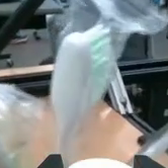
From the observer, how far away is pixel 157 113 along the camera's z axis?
617 mm

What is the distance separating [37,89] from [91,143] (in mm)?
180

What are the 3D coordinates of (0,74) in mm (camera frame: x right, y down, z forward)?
(-154, -17, 601)

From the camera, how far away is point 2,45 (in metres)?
0.491

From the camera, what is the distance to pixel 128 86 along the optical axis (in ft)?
1.927

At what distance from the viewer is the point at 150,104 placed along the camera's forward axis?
0.607m

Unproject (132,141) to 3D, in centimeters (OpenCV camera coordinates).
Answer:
(6.0, 7.2, 40.7)

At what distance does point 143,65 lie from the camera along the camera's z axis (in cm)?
63.4

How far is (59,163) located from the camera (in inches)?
3.74

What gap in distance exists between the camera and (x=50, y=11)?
1.027 m

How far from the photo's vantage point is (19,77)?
580 millimetres

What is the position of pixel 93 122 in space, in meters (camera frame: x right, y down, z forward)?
(0.013, 0.055, 0.456)

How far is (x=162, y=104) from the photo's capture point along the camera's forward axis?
617mm
